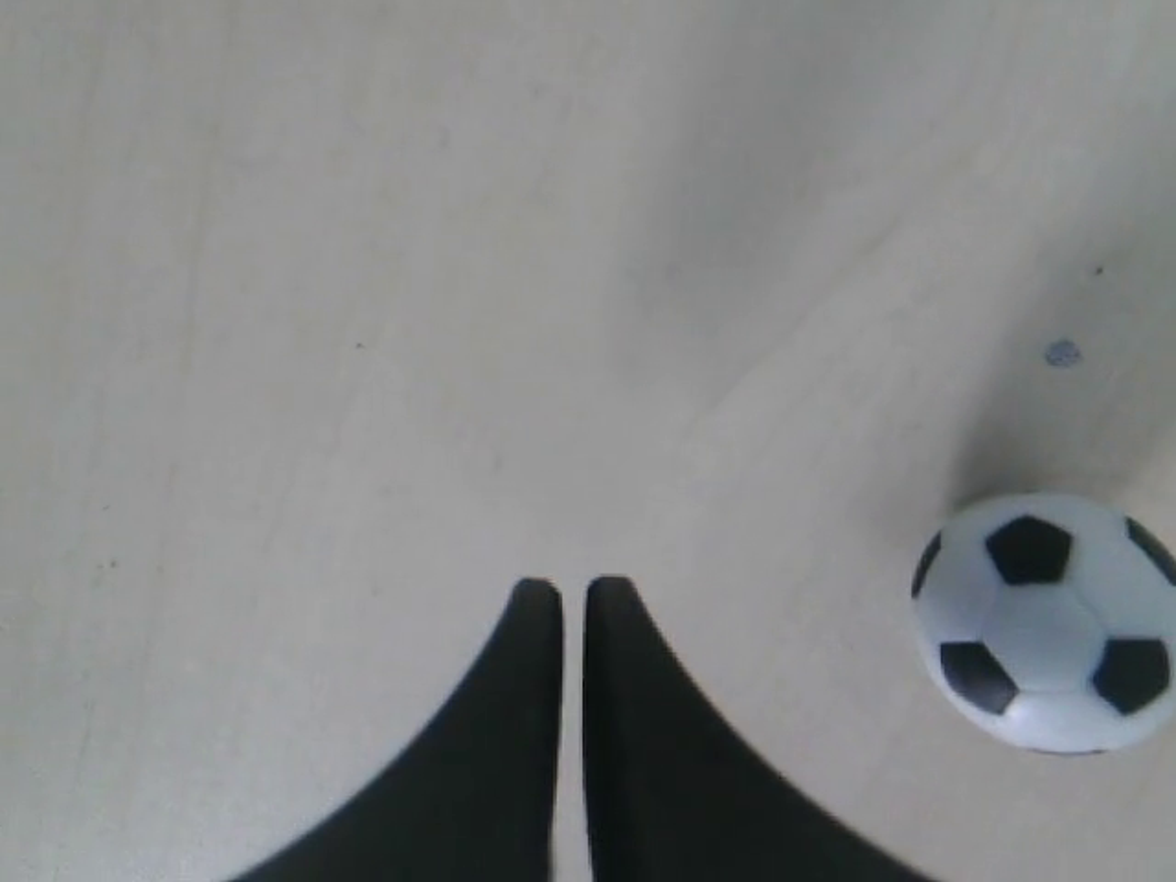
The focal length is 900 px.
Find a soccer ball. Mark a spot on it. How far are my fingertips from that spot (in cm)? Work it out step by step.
Where the fingertips would meet: pixel (580, 644), depth ≈ 12.0 cm
Soccer ball: pixel (1046, 623), depth ≈ 11.1 cm
Ahead = object depth - fingertip depth = 11.1 - 12.0 = -0.9 cm
Right of the fingertips ≈ 5.7 cm
Down from the fingertips ≈ -0.5 cm
Straight-line distance = √(ahead² + right² + down²) = √((-0.9)² + 5.7² + (-0.5)²) = 5.8 cm
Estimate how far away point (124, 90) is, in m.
0.113
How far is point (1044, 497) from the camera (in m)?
0.122
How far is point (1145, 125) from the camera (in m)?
0.122
